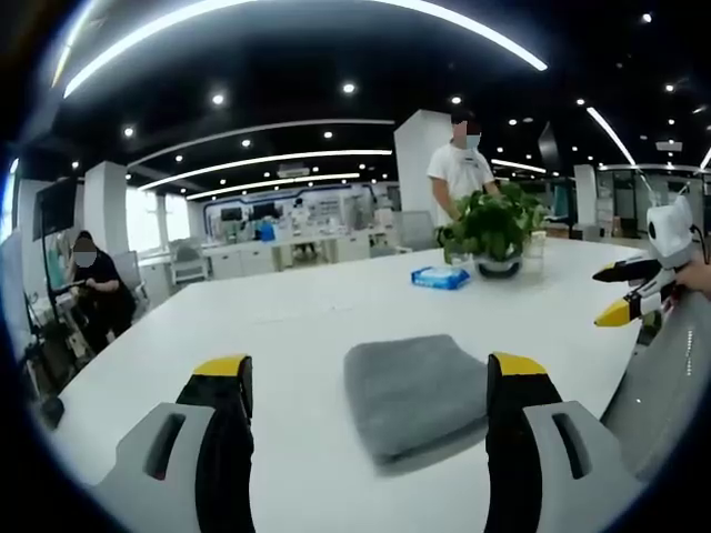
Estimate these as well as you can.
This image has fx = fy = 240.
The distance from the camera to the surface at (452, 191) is 1.56 m.
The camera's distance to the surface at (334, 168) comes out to 5.85 m.
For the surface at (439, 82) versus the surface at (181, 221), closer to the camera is the surface at (439, 82).
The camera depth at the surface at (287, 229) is 3.14 m.
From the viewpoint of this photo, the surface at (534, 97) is 2.65 m away.
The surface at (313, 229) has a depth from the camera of 3.41 m.
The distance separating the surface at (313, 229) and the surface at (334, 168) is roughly 3.12 m.
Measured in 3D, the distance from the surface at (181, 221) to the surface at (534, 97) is 8.53 m.
